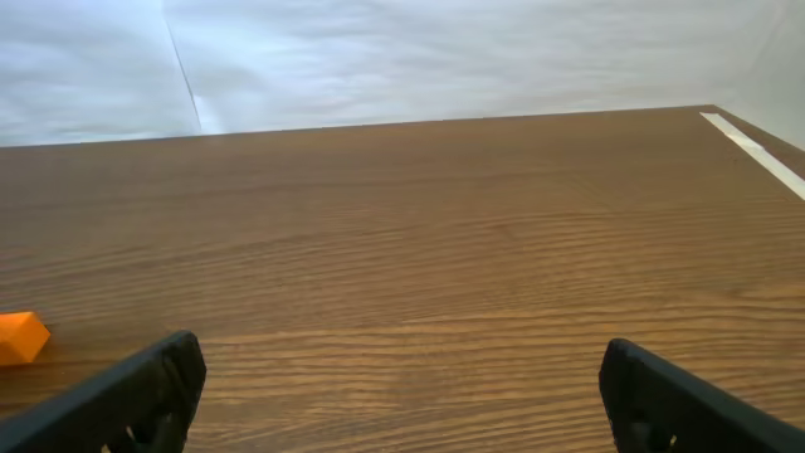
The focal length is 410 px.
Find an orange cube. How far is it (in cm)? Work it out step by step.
Location: (23, 339)
Edge pixels: (25, 311), (25, 363)
Apparent span = 363 - 311 = 52 px
Real span ≈ 3.7 cm
Depth = focal length * real span / apparent span = 410 * 3.7 / 52 = 29.2 cm
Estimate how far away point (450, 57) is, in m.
0.578
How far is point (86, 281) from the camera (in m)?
0.363
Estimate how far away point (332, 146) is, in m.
0.566
